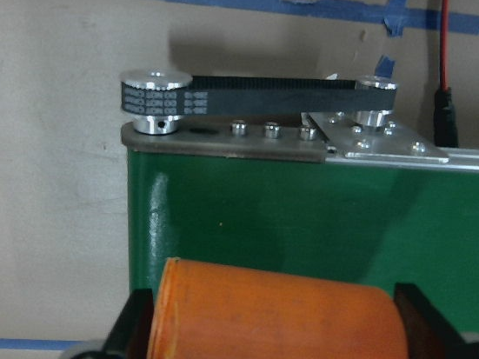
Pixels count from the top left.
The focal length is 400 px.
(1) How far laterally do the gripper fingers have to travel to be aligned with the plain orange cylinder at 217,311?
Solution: Left 1.9 centimeters
